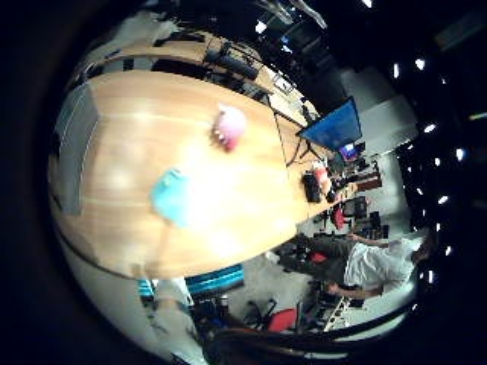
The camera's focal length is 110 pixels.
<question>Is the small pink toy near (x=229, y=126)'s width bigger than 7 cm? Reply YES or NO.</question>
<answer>YES.</answer>
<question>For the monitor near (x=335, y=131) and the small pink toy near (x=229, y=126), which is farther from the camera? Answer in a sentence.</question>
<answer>Comparing how far the monitor near (x=335, y=131) and the small pink toy near (x=229, y=126) are from the camera, the farther is the monitor.</answer>
